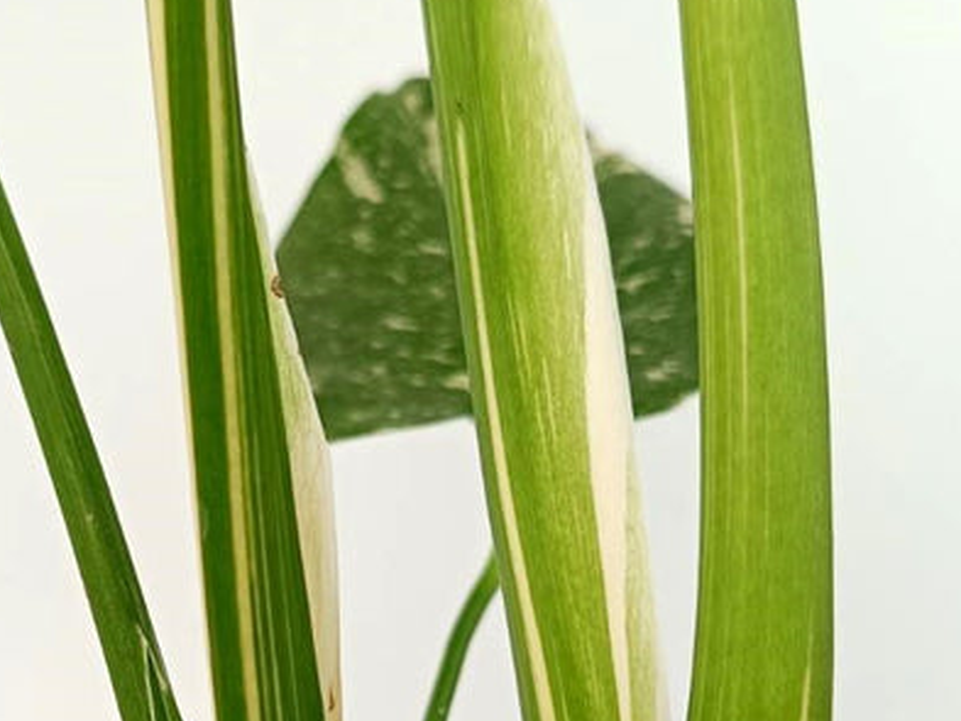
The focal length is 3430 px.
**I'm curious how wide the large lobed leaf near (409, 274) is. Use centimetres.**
roughly 4.3 centimetres

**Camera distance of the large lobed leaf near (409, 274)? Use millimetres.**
The camera is 355 millimetres from the large lobed leaf near (409, 274).

